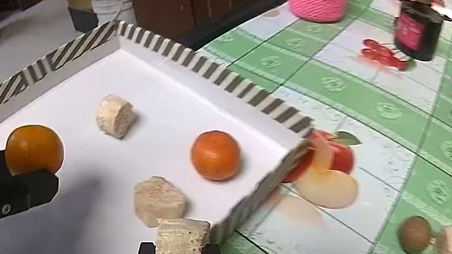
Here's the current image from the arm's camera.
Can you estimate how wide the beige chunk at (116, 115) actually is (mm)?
About 28 mm.
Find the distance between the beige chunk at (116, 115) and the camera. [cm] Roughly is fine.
Looks like 23 cm.
